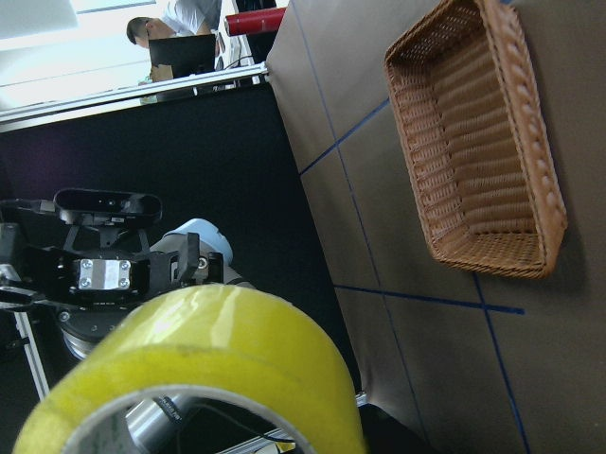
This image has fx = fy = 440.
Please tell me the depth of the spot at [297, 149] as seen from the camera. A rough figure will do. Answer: Measured from the camera, the spot at [297, 149] is 144 centimeters away.
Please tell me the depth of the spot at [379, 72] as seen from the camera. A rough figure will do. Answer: Measured from the camera, the spot at [379, 72] is 83 centimeters away.
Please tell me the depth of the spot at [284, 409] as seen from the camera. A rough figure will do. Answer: Measured from the camera, the spot at [284, 409] is 11 centimeters away.
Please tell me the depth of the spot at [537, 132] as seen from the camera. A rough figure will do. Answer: Measured from the camera, the spot at [537, 132] is 50 centimeters away.
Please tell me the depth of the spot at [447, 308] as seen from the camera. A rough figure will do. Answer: Measured from the camera, the spot at [447, 308] is 84 centimeters away.
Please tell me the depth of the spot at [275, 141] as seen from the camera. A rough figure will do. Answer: Measured from the camera, the spot at [275, 141] is 152 centimeters away.
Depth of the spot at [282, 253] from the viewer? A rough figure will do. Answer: The z-distance from the camera to the spot at [282, 253] is 149 centimeters.
